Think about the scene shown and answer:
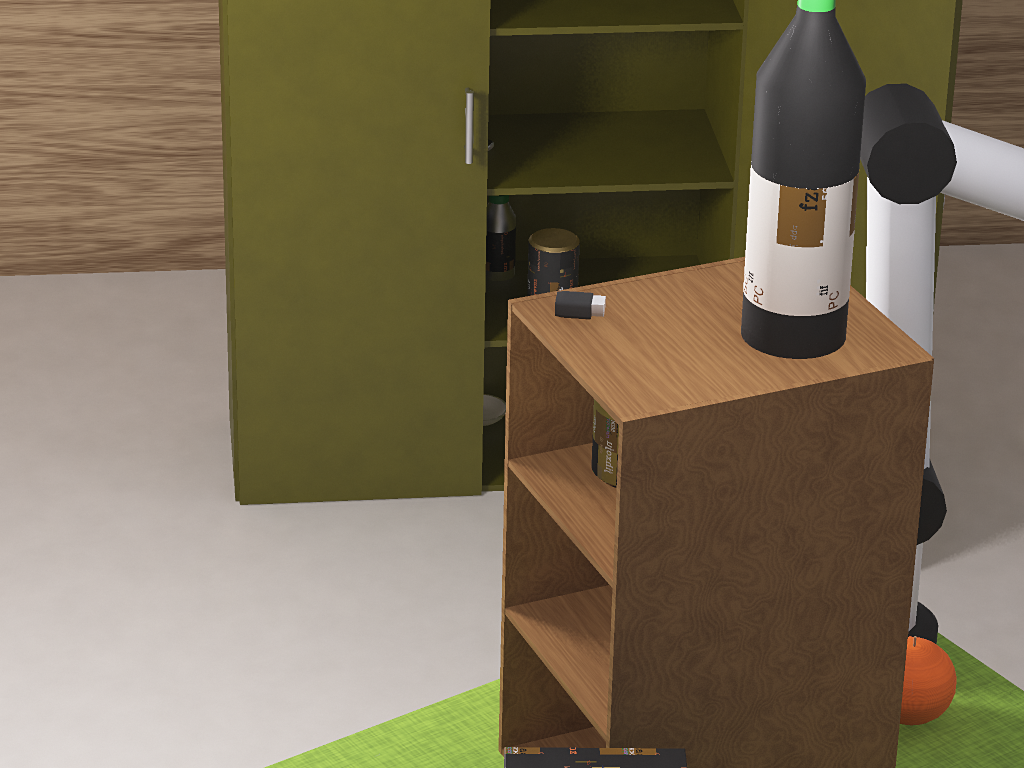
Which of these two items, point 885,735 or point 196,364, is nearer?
point 885,735

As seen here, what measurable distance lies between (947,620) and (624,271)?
0.752 metres

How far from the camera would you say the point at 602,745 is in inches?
115.81

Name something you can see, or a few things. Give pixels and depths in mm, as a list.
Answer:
- plug (579,305): 2682 mm

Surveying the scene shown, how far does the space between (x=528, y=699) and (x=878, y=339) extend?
0.504 meters

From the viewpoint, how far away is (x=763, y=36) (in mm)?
4362

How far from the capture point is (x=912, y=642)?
2974 millimetres

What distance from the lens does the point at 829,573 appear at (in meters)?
2.698

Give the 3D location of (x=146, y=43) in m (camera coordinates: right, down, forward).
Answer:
(-0.584, -0.544, 5.103)

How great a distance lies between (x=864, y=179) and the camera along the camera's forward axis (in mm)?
4307

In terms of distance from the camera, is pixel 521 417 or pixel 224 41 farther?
pixel 224 41

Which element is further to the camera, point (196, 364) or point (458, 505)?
point (196, 364)

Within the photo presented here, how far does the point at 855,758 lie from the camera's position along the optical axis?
2.810 meters

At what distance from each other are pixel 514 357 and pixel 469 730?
0.417m

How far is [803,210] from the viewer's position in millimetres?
2571

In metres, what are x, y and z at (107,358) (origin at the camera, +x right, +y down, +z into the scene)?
(-0.637, -0.040, 5.028)

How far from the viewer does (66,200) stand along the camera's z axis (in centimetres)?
521.9

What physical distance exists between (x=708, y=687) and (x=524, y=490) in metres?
0.250
